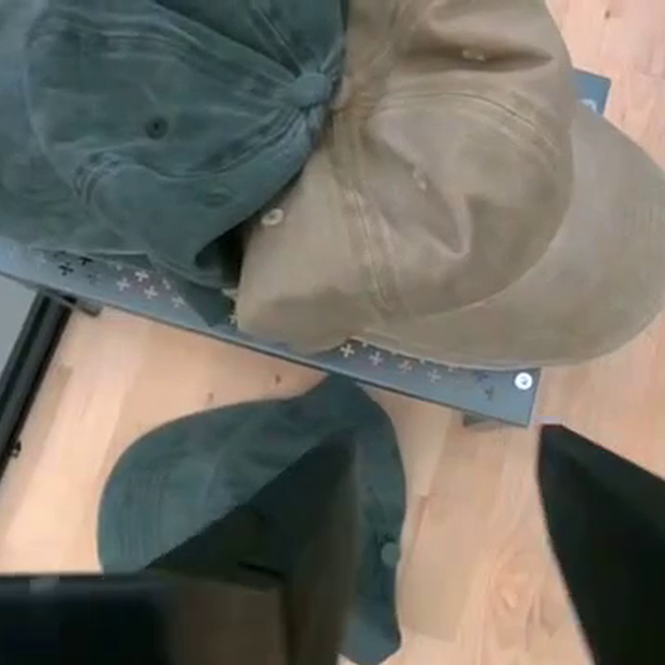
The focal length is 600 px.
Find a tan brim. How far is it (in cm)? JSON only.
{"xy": [586, 298], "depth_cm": 27.3}
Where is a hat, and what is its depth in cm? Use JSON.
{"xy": [119, 114], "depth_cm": 23.5}
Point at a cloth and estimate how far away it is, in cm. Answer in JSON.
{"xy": [470, 242], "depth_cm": 21.3}
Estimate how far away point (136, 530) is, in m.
0.392
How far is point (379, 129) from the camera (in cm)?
22.3
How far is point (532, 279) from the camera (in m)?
0.255
